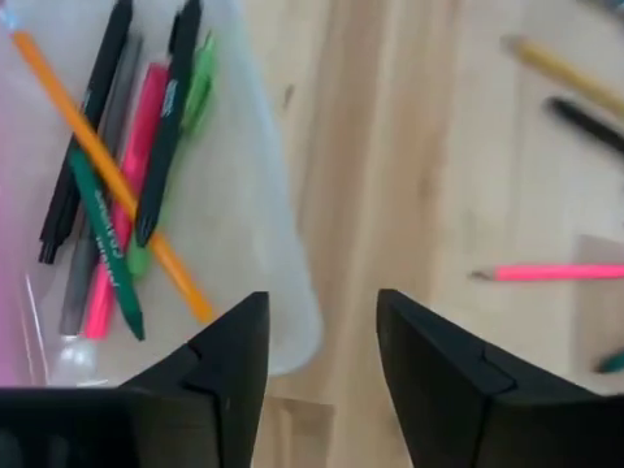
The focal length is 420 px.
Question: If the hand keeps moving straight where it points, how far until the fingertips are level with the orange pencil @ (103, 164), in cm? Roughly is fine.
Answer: About 9 cm

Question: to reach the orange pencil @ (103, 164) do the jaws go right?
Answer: No

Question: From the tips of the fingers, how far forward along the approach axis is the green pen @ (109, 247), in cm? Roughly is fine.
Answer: About 7 cm

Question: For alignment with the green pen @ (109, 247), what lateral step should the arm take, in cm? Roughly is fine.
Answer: 9 cm to the left

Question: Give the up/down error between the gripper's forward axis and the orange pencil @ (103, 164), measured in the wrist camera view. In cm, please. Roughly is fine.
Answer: 2 cm up

